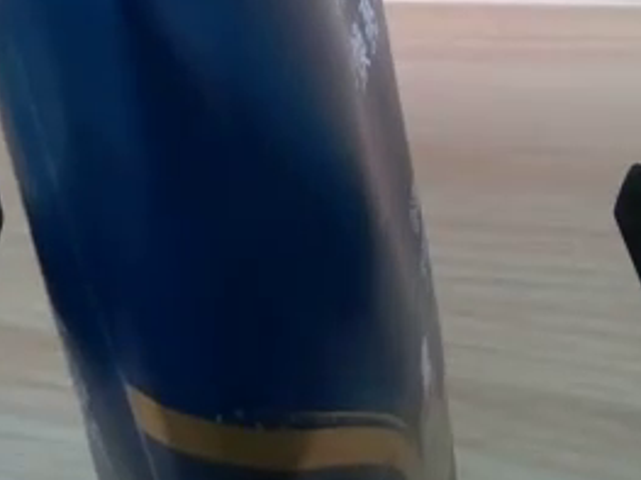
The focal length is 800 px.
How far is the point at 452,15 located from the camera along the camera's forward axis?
14.11 inches

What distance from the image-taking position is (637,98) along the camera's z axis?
11.86 inches

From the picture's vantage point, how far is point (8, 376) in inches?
8.54

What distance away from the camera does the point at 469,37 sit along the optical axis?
0.343m

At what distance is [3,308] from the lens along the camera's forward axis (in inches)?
9.31

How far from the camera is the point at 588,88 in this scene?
0.308 metres
